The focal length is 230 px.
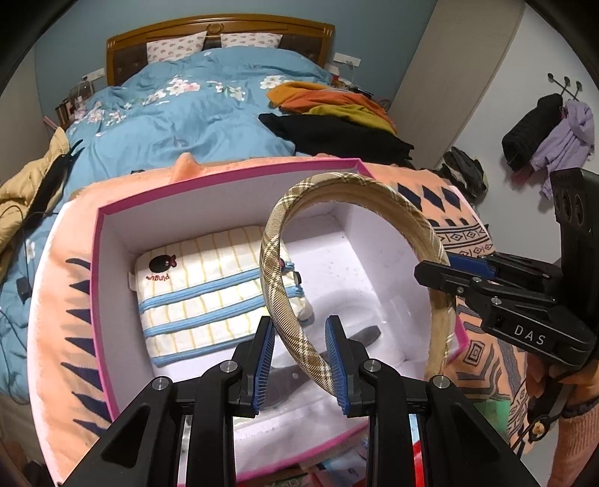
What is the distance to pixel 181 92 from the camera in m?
0.669

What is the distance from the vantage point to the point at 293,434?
0.616ft

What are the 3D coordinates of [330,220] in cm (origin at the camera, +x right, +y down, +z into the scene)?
(4.4, -6.3, 33.1)

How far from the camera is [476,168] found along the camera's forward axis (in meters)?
1.066

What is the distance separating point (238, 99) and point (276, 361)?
99.4 cm

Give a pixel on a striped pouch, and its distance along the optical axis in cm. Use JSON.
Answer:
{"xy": [210, 299], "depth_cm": 22.8}

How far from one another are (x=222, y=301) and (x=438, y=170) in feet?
5.507

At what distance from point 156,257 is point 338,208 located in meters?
0.250

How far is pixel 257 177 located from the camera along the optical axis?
21.9 cm

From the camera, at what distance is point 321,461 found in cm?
16.6

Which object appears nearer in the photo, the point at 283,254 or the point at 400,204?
the point at 400,204

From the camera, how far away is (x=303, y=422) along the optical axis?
0.197m

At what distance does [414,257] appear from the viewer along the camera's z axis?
0.217 m

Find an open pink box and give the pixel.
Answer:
[97, 262]

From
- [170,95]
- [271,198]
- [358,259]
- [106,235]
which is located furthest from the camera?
[170,95]

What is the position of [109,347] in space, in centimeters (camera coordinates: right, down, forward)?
(-14.2, 6.2, 11.9)

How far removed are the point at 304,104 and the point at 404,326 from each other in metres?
0.789

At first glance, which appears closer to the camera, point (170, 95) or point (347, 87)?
point (170, 95)

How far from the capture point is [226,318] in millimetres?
225

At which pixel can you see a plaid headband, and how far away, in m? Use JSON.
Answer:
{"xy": [273, 262], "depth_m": 0.118}
